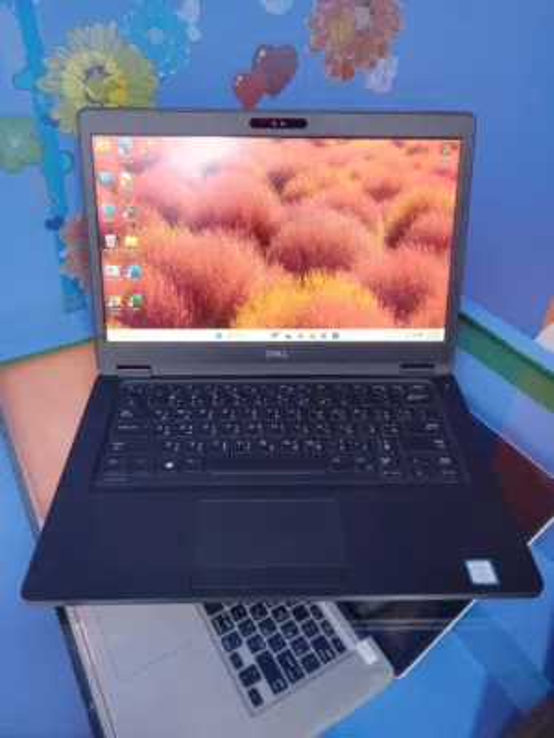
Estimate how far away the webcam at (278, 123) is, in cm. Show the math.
Edge pixels: (249, 123), (307, 123)
Physical size: about 4.8 cm
Size in the image = 307 - 249 = 58 px
Focal length: about 550 px
Distance from the camera = focal length * physical size / size in the image = 550 * 4.8 / 58 = 45.5 cm
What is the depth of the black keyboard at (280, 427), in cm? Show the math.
Edge pixels: (105, 438), (450, 435)
Physical size: about 29.0 cm
Size in the image = sqrt((450 - 105)^2 + (438 - 435)^2) = 345 px
Distance from the camera = focal length * physical size / size in the image = 550 * 29.0 / 345 = 46.2 cm
